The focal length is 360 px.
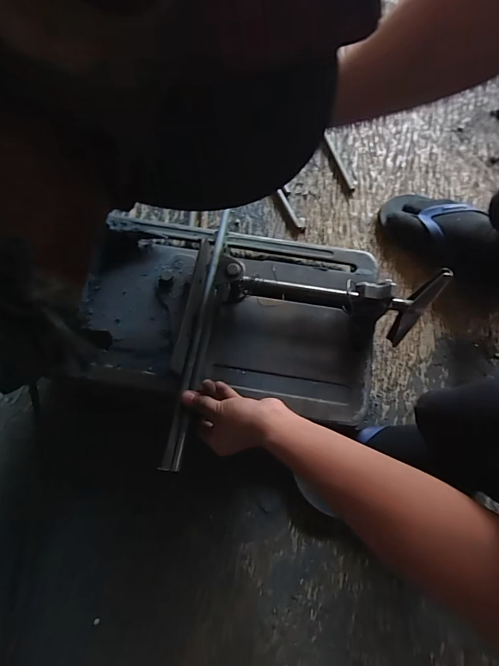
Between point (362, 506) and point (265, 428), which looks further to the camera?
point (265, 428)

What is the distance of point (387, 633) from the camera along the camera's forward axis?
1.493ft

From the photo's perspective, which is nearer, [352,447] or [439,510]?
[439,510]

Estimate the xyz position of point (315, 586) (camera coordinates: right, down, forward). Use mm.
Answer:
(87, 333, 467)

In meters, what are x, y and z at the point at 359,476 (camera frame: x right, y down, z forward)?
(0.096, 0.125, 0.311)

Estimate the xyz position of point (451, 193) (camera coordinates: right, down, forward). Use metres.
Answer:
(0.362, -0.251, 0.638)

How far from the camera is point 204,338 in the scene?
1.559 feet

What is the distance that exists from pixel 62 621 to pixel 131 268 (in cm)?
46.5

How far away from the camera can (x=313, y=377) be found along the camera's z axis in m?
0.476

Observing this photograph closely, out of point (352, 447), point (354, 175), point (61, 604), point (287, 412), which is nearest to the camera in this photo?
point (352, 447)

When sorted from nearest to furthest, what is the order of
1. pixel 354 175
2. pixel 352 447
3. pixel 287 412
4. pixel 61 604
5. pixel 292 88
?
pixel 292 88 < pixel 352 447 < pixel 287 412 < pixel 61 604 < pixel 354 175

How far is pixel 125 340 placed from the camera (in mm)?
481

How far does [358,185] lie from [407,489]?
523 millimetres

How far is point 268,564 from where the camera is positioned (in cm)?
47.0

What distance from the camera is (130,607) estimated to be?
0.455 meters

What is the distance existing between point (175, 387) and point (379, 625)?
404 millimetres

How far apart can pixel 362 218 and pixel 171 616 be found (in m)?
0.651

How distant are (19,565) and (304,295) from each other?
53.1cm

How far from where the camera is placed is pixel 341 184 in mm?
632

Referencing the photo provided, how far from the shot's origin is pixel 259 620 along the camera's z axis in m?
0.451

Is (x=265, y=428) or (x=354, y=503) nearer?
(x=354, y=503)

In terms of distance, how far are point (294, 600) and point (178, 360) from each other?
13.55 inches

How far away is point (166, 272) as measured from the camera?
1.620 feet
